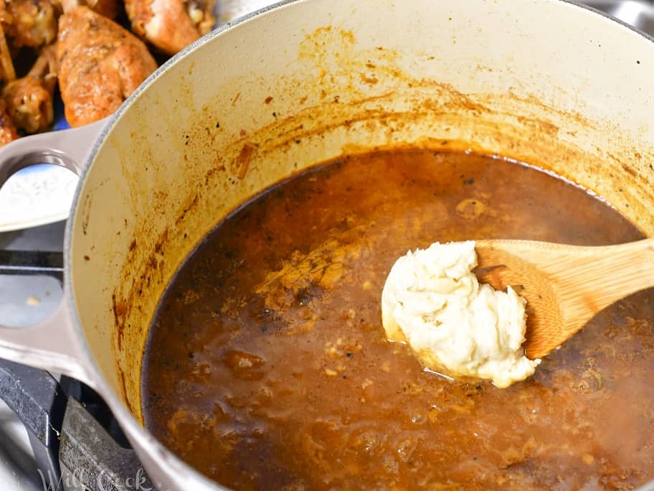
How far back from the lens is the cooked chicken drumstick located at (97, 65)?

Around 567 millimeters.

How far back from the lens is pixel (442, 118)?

Around 581 millimeters.

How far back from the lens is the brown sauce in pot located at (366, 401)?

Around 494 millimeters.

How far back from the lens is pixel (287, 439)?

Around 485 millimeters.

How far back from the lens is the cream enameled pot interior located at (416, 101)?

Around 576 millimeters.

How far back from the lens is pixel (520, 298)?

Around 499 millimeters.

